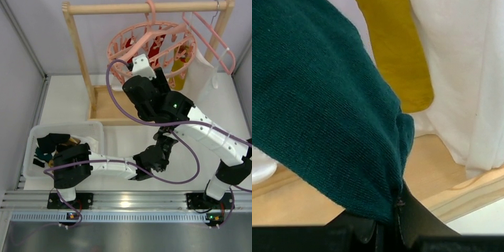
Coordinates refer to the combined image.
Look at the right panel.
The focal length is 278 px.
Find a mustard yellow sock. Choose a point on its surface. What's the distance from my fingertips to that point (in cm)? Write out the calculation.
Where the fingertips would meet: at (388, 178), depth ≈ 14.9 cm
Mustard yellow sock: at (390, 43), depth ≈ 39.8 cm
Ahead = object depth - fingertip depth = 39.8 - 14.9 = 24.9 cm
Right of the fingertips ≈ 0.4 cm
Down from the fingertips ≈ -16.2 cm
Straight-line distance = √(ahead² + right² + down²) = √(24.9² + 0.4² + (-16.2)²) = 29.7 cm
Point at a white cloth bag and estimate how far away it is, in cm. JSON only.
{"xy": [476, 57], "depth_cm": 32.0}
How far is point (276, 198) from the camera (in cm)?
54.0
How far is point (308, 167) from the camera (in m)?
0.085
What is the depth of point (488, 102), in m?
0.302
